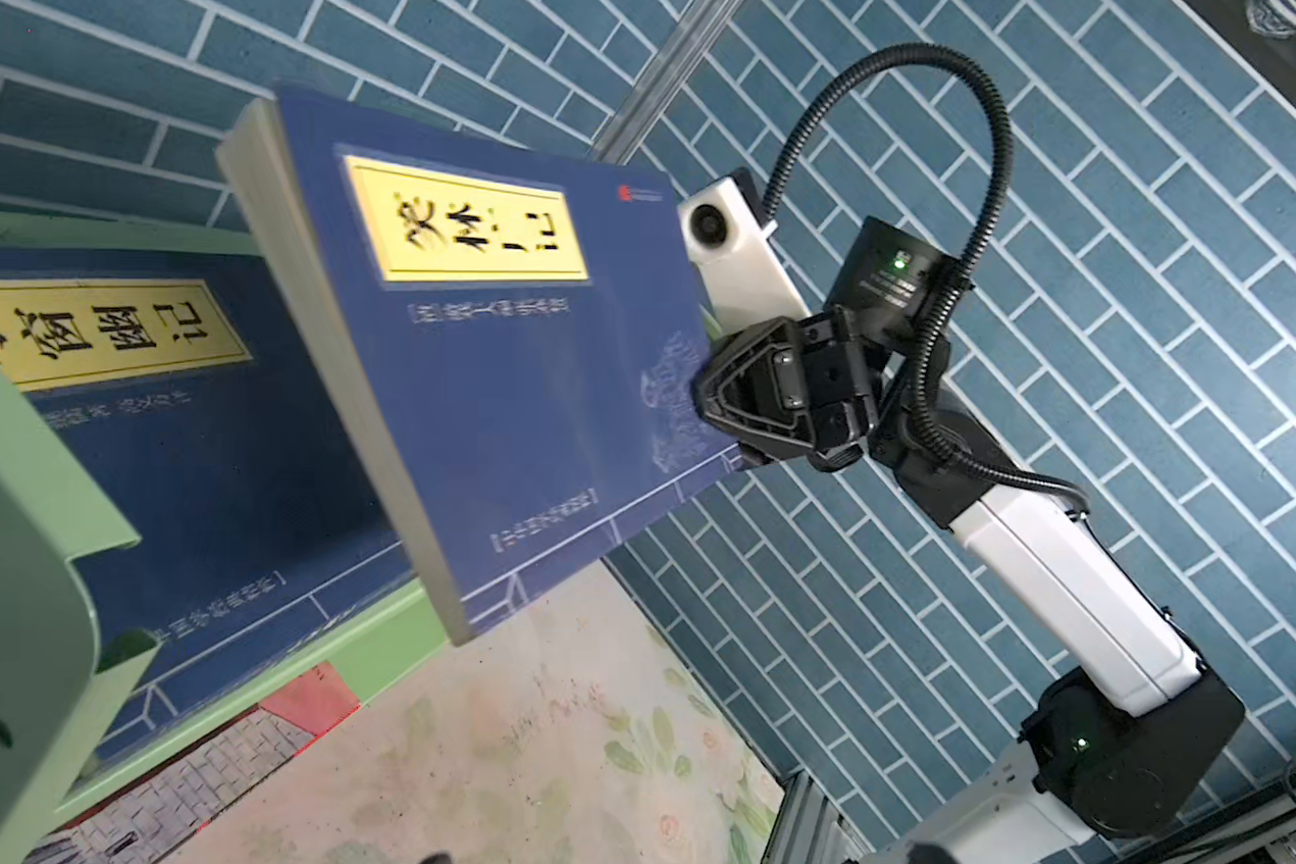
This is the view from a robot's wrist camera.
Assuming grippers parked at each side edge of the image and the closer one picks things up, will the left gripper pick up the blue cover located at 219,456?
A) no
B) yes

B) yes

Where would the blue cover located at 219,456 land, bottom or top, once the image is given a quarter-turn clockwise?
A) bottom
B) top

B) top

